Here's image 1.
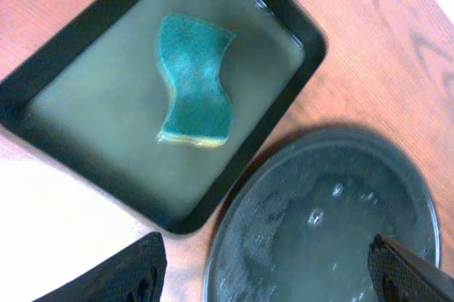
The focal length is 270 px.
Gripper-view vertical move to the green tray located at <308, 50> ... Up.
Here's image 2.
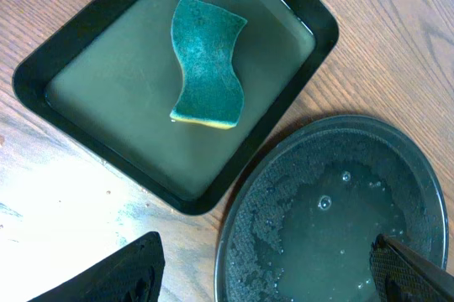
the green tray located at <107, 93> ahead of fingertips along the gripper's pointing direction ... 18.0 cm.
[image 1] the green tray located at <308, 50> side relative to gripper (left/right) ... Right.
